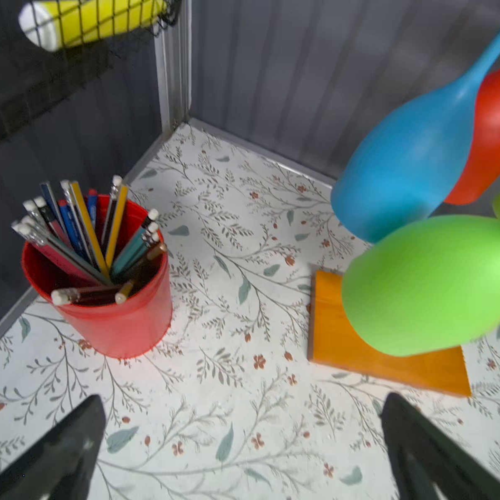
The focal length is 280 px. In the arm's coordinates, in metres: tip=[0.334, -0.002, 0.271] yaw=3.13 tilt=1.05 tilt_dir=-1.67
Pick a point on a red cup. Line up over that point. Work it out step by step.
Red cup: pixel (123, 328)
Where the gripper would land: (202, 435)
Offset right in the image ≈ -0.079 m
Offset up in the image ≈ 0.072 m
Image right, in the arm's axes = (cos(yaw), sin(yaw)) = (cos(3.13), sin(3.13)) = (-1.000, 0.012)
Image up, in the arm's axes = (-sin(yaw), cos(yaw)) = (-0.012, -1.000)
Move = offset right * image right + offset up * image up = -0.079 * (-1.000, 0.012) + 0.072 * (-0.012, -1.000) = (0.078, -0.073) m
New position = tip + move = (0.334, -0.002) + (0.078, -0.073) = (0.412, -0.075) m
Distance to move = sqrt(0.078^2 + (-0.073)^2) = 0.107 m
Lined up before the move (within 0.02 m)? 0.107 >= 0.02, so no
